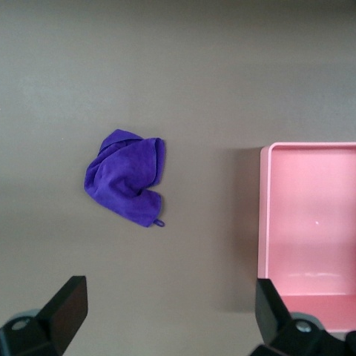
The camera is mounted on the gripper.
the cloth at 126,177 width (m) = 0.136
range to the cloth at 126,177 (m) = 0.501
